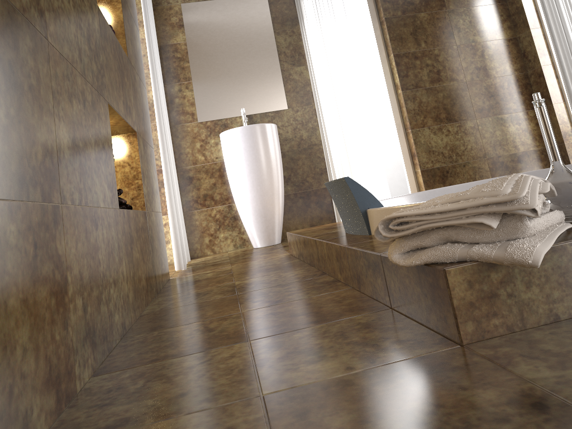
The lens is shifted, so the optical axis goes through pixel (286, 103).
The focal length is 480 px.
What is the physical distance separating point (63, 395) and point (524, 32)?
4.66m

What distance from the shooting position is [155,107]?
2953 millimetres

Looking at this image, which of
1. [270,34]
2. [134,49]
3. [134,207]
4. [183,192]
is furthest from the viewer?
[270,34]

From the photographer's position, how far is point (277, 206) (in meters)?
3.61

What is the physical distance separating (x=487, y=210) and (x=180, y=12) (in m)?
3.77

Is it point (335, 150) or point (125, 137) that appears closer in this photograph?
point (125, 137)

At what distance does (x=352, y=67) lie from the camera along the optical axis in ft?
14.2

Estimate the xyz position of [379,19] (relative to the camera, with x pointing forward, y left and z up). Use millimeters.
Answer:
(4601, -892, 797)

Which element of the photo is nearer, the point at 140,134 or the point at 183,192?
the point at 140,134

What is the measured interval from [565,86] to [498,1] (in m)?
1.10

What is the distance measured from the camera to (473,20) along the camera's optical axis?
4.60 metres

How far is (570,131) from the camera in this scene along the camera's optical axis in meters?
4.25

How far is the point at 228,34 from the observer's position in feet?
13.9

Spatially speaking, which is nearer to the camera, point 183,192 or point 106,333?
point 106,333

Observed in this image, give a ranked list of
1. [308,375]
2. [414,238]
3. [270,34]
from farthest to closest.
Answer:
[270,34], [414,238], [308,375]

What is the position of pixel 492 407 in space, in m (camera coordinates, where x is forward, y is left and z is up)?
(0.57, -0.24, -0.36)

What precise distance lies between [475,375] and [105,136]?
120 cm

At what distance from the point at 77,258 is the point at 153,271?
1.11 meters

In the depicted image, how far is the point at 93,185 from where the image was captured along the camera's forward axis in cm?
126

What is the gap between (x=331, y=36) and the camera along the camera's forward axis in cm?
436

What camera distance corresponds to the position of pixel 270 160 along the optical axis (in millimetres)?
3629

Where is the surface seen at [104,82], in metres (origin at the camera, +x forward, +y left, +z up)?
(1.61, 0.61, 0.07)

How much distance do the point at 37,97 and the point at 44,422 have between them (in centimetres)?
55
